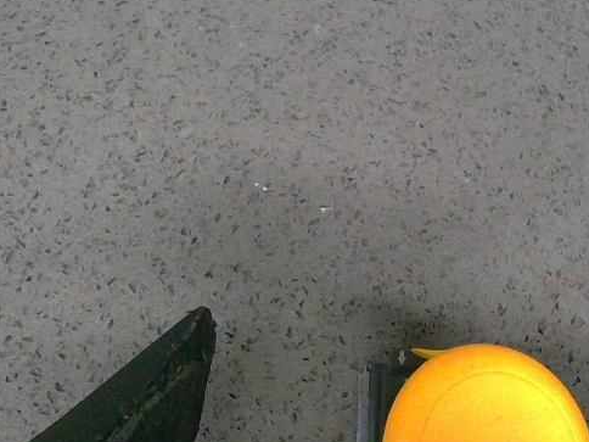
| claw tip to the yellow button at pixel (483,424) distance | 1.1 in |
